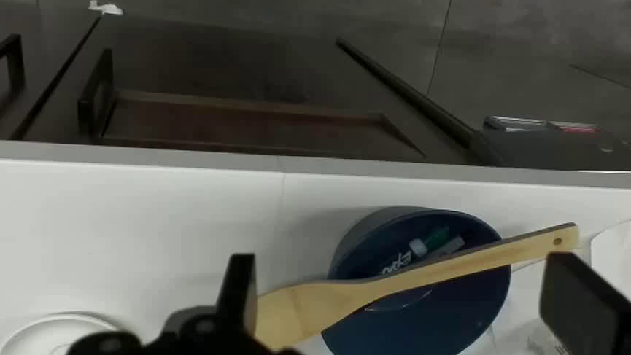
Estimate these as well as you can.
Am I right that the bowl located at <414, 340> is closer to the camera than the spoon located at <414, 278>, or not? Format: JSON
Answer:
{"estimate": false}
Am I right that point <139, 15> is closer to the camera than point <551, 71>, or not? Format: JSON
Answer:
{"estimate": true}
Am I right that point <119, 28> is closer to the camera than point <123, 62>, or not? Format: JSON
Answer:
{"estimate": false}
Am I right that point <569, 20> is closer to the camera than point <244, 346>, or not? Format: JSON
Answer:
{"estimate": false}
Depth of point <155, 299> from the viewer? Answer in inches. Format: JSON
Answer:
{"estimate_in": 18.7}
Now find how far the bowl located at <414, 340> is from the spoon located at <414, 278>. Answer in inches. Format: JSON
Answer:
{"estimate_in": 4.3}
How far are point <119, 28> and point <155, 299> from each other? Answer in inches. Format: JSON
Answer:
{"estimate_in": 27.3}
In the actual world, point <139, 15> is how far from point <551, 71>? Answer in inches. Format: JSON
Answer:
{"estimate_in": 38.7}
